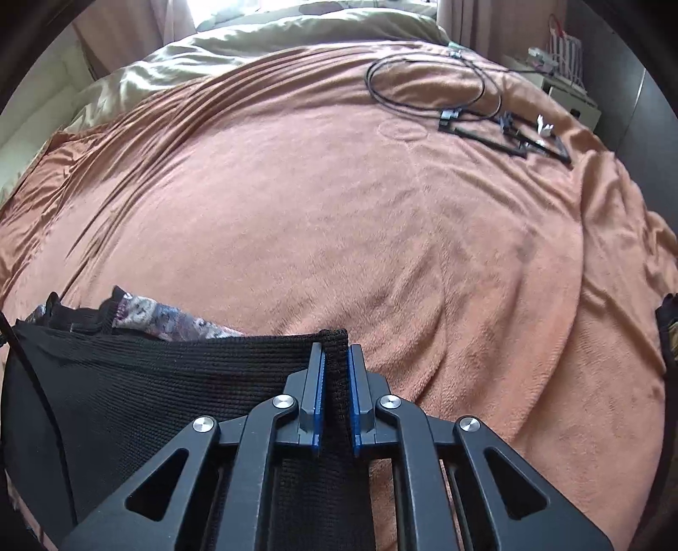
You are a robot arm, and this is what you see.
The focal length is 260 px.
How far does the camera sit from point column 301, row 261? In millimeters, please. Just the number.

193

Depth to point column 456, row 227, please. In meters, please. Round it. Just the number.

0.19

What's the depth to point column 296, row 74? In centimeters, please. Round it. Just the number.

35

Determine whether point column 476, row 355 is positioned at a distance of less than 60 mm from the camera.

No.

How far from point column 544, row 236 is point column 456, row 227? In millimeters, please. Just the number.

89

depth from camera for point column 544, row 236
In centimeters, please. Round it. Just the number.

18

